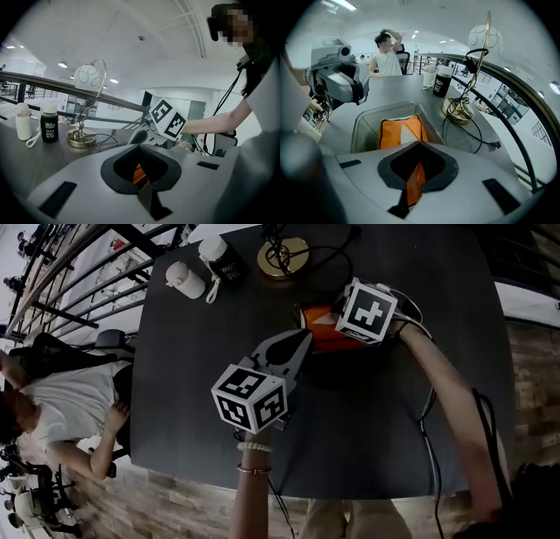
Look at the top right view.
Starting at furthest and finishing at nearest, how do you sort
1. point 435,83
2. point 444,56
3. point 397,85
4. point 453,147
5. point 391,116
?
point 444,56, point 397,85, point 435,83, point 391,116, point 453,147

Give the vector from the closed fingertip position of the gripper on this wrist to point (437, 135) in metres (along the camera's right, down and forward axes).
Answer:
(0.060, 0.026, 0.094)

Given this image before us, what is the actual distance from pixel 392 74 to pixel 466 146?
105.9 cm

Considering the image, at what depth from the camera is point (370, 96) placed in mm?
313

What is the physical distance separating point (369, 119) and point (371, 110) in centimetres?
5.2

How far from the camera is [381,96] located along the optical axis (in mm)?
325

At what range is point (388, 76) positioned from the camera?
0.56 m

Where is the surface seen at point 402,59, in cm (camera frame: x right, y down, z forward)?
(-29.8, -85.1, 92.3)

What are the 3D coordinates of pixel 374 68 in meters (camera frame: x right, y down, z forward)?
(-0.662, -0.598, 0.737)

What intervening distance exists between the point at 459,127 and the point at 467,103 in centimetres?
13.7

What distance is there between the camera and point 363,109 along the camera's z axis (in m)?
0.24

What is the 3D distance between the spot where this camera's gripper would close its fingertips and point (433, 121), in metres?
0.15

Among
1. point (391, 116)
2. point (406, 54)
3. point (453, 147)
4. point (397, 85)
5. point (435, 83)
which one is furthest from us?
point (406, 54)

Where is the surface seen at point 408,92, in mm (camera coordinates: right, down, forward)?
(-71, -109, 374)

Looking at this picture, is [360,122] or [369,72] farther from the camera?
[369,72]

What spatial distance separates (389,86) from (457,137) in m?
0.47

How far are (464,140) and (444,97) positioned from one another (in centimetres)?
25.6

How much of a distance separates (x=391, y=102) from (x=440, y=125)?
238 millimetres

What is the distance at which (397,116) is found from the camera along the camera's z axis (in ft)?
0.80

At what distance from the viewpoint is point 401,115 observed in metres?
0.25

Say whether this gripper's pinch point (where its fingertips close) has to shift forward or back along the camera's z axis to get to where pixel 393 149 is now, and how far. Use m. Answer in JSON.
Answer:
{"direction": "back", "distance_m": 0.032}

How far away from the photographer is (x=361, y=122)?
0.656ft

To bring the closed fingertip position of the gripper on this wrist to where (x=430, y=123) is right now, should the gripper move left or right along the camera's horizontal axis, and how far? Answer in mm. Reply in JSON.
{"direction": "right", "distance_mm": 41}

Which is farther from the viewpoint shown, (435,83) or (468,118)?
(435,83)

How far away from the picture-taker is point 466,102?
11.01 inches

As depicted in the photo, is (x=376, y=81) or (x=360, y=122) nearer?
(x=360, y=122)

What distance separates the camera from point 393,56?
2.432 ft
